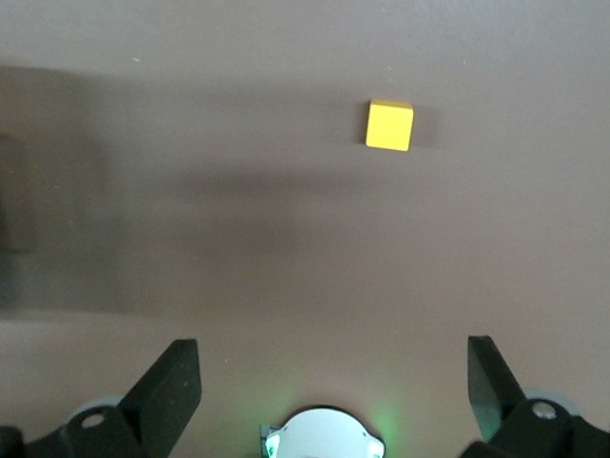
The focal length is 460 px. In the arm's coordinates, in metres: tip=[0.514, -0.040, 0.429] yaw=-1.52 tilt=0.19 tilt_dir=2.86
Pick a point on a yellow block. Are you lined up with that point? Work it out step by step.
Yellow block: pixel (391, 118)
Spot straight below the gripper: (371, 133)
Gap right in the image ~ 0.022 m
Gap up in the image ~ 0.018 m
Image right, in the arm's axes = (cos(yaw), sin(yaw)) = (cos(-1.52), sin(-1.52)) = (0.051, -0.999)
Image up, in the arm's axes = (-sin(yaw), cos(yaw)) = (0.999, 0.051)
Move = gap right * image right + gap up * image up = 0.022 * (0.051, -0.999) + 0.018 * (0.999, 0.051) = (0.019, -0.021) m
Goal = tip + move = (0.514, -0.040) + (0.019, -0.021) = (0.533, -0.061) m
Distance to move = sqrt(0.019**2 + (-0.021)**2) = 0.028 m
Lined up (within 0.02 m)? 0.028 >= 0.02, so no
